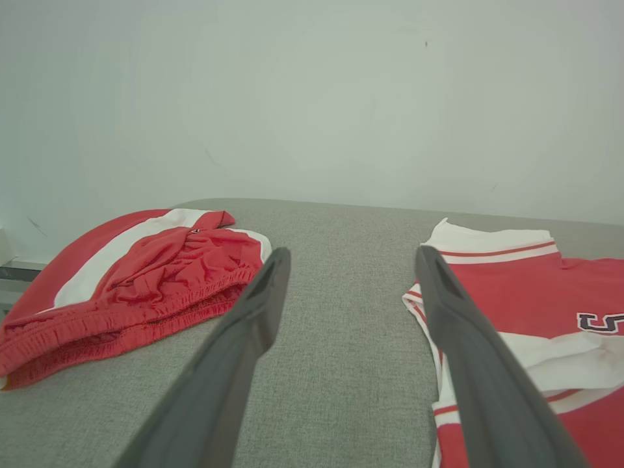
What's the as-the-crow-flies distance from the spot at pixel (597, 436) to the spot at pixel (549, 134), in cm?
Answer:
56.9cm.
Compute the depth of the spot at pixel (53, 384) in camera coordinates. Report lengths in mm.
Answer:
232mm.
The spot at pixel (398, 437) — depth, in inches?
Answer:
7.3in.
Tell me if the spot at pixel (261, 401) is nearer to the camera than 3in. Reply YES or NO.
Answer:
NO.
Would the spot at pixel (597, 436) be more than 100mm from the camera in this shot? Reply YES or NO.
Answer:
YES.
